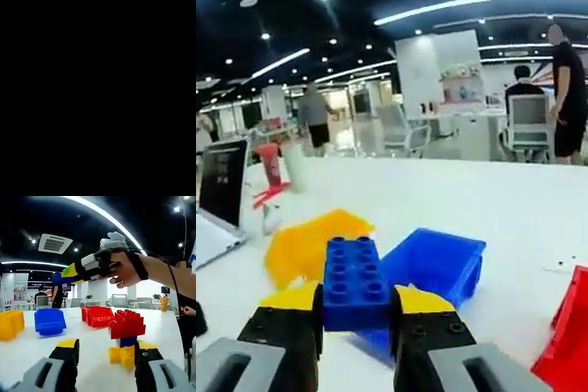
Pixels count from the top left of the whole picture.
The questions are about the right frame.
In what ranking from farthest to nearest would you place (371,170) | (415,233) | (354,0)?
(354,0) > (371,170) > (415,233)

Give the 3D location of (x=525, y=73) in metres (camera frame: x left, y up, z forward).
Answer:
(-1.468, 1.225, 2.052)

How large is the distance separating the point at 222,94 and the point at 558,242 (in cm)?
584.3

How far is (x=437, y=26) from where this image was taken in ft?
13.21

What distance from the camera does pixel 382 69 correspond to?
460.7cm

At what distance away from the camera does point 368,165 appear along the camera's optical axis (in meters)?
1.05

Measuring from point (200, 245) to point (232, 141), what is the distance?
0.29 meters

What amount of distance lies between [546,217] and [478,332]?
34.5 centimetres

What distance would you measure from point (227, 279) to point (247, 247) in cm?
12.3

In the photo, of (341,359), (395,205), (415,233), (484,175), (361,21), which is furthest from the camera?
(361,21)

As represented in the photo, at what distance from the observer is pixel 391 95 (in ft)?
15.72

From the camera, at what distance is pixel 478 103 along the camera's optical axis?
3422mm

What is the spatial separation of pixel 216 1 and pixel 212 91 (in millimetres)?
2983

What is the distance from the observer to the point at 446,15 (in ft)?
11.45

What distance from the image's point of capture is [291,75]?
169.98 inches

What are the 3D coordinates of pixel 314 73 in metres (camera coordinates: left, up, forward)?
(1.557, 2.535, 4.362)

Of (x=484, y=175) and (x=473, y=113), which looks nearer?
(x=484, y=175)

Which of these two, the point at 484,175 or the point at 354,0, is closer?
the point at 484,175

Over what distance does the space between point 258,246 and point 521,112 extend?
2.45m

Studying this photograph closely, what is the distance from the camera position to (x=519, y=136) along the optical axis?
219.9cm

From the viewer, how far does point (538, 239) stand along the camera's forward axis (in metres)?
0.41

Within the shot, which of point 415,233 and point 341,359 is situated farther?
point 415,233

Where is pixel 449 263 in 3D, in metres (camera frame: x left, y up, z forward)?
(-0.084, -0.097, 0.335)
